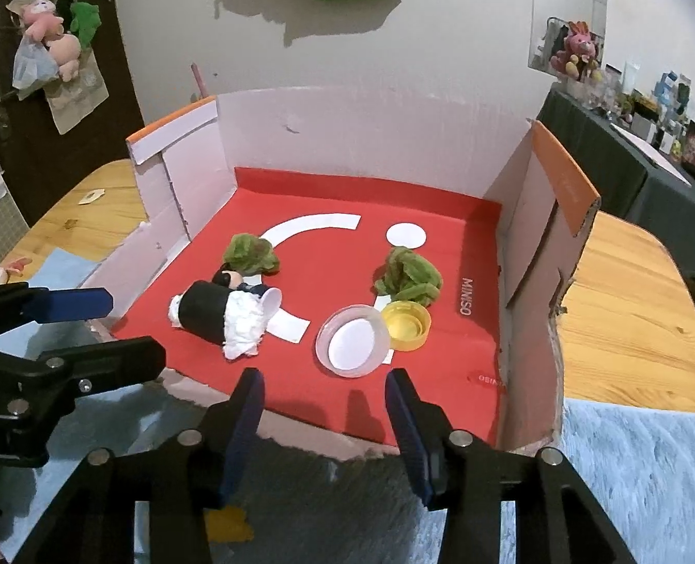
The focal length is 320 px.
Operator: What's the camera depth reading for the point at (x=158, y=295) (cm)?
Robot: Approximately 20.8 centimeters.
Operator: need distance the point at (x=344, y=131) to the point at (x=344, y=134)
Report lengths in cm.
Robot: Approximately 0.3 centimeters.
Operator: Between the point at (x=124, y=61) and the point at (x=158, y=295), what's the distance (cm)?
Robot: Approximately 158.1 centimeters.
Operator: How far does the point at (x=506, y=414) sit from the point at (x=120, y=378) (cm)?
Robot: Approximately 17.3 centimeters.
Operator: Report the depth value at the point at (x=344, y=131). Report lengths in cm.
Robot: Approximately 24.1 centimeters.
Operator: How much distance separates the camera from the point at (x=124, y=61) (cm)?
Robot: Approximately 95.1 centimeters.
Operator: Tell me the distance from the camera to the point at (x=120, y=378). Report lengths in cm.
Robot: Approximately 8.9 centimeters.
